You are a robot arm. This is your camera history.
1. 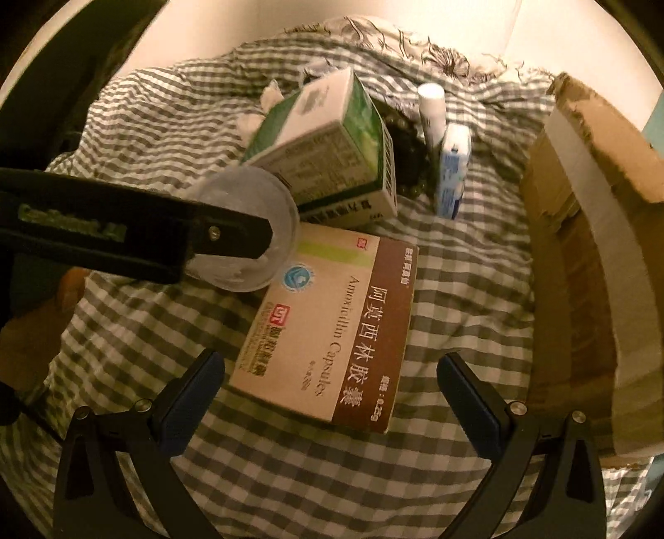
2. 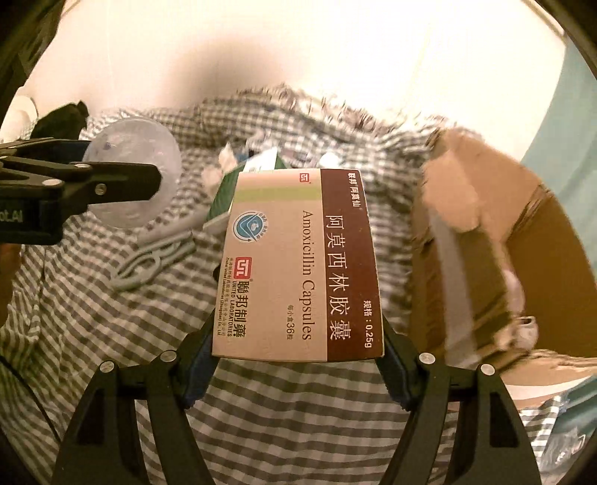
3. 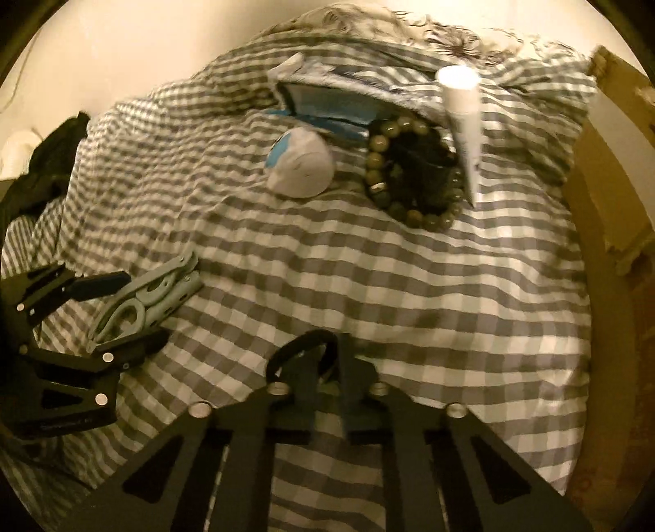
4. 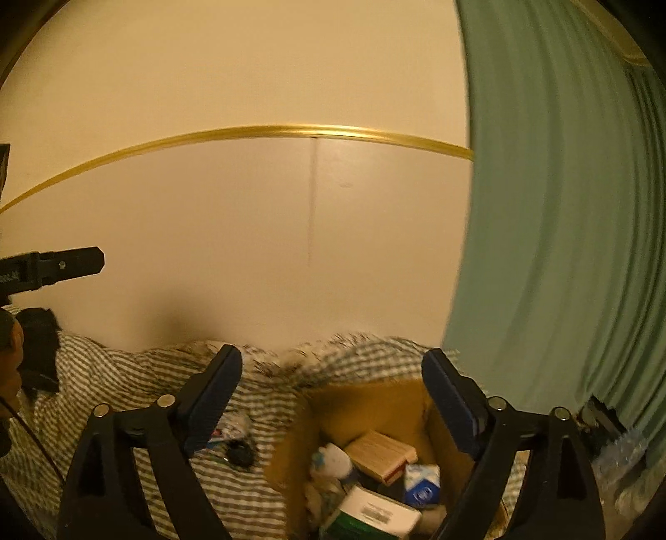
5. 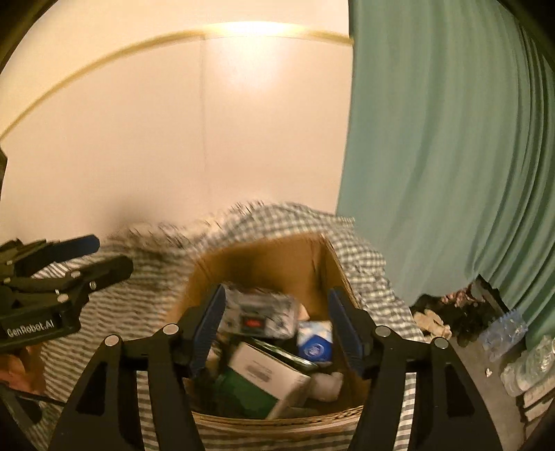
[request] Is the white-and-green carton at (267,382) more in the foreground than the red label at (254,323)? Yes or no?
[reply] yes
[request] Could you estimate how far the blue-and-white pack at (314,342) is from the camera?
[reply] about 256 mm
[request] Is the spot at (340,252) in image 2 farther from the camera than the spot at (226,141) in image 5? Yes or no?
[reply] no
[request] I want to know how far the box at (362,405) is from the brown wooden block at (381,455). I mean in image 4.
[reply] about 83 mm
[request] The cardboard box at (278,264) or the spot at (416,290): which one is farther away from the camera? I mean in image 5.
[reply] the spot at (416,290)
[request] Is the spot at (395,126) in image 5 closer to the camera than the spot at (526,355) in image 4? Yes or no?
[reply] yes
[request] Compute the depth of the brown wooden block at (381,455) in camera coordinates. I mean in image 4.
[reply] about 296 mm
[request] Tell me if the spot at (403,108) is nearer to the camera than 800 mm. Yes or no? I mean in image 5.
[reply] yes
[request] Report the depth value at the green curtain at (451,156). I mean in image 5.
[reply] about 416 mm
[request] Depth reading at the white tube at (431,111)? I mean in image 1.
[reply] about 134 mm
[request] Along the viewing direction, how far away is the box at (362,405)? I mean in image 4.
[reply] about 337 mm
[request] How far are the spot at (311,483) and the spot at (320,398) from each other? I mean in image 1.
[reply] about 55 mm
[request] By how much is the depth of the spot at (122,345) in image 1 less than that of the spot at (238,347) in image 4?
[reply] 362 mm
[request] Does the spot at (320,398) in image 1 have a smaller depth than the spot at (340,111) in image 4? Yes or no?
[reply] yes
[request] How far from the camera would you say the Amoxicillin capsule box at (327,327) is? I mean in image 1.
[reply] about 105 mm
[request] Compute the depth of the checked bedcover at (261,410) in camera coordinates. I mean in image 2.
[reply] about 143 mm
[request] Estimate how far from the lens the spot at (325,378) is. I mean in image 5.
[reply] about 230 mm
